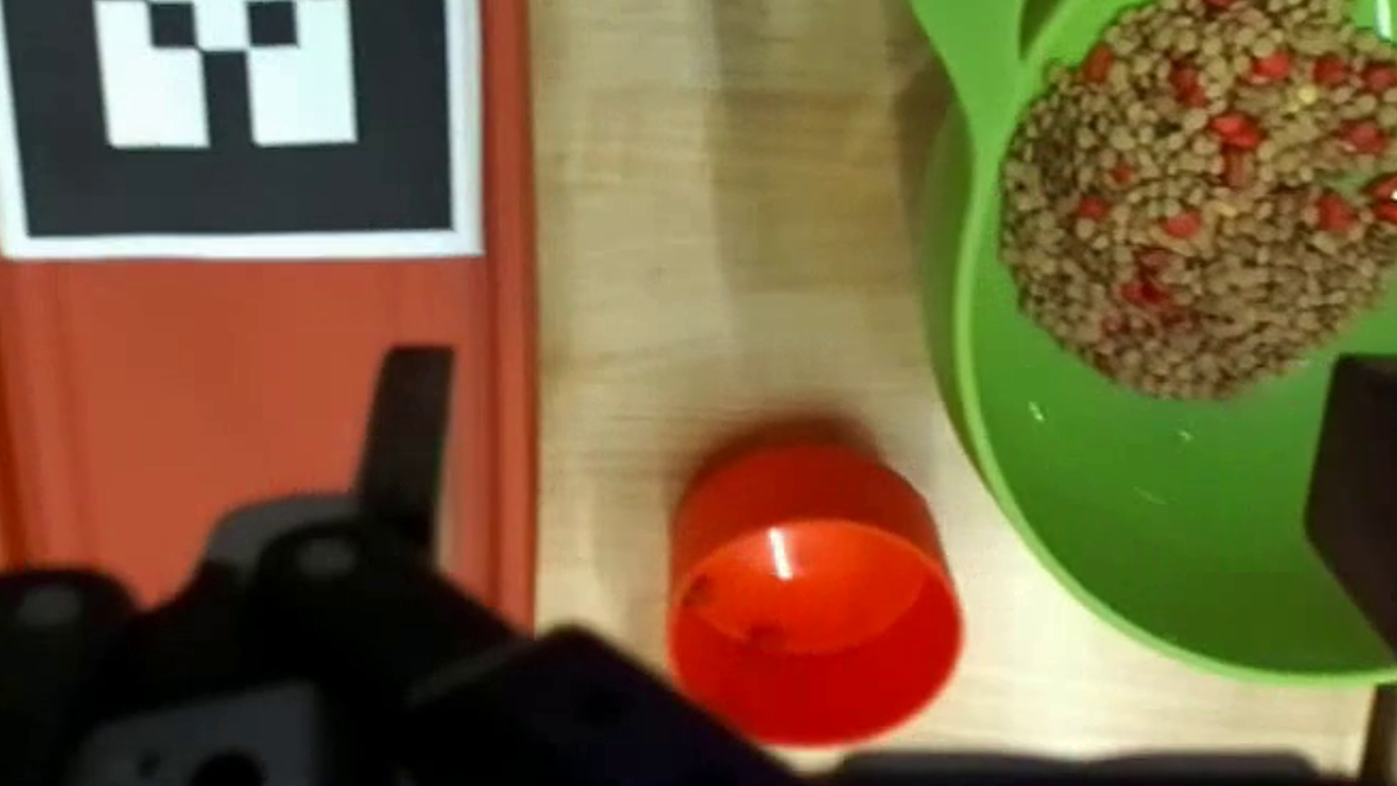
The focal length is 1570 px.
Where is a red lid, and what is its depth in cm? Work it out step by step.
Pixel: (819, 624)
Edges: (814, 443), (814, 744)
Size in the image = 744 - 443 = 301 px
Actual size: about 7.9 cm
Depth = focal length * actual size / size in the image = 1570 * 7.9 / 301 = 41.2 cm
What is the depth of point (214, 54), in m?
0.302
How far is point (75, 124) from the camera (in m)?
0.306
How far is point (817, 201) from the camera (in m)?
0.395
